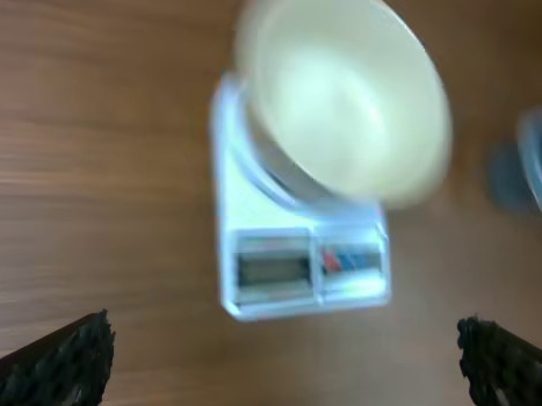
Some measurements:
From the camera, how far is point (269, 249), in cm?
29.1 cm
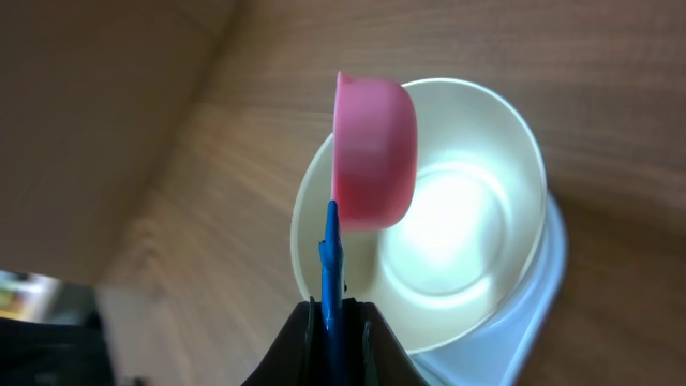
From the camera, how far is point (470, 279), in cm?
22.3 cm
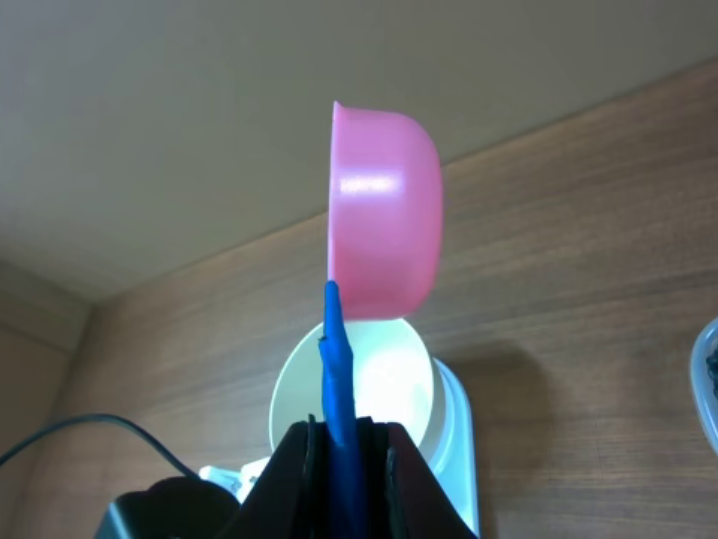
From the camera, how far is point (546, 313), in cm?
45.4 cm
